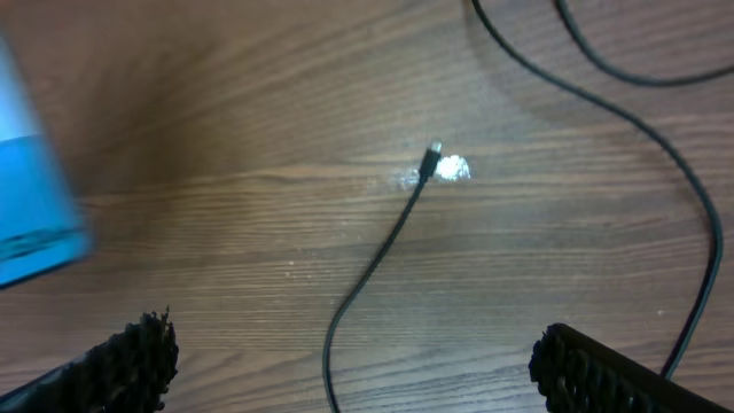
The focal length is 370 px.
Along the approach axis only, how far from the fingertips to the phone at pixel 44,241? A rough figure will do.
About 6 cm along the axis.
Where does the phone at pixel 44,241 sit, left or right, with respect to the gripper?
Looks like left.
